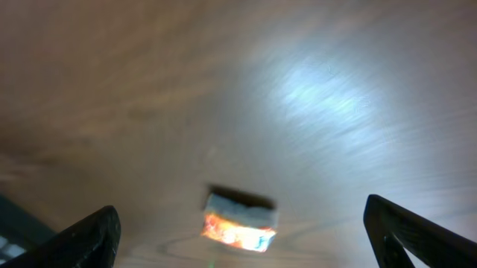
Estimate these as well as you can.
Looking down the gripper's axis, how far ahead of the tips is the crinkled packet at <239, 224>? 10.0 centimeters
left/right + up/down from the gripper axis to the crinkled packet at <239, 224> right: 0.3 centimeters, down: 10.2 centimeters
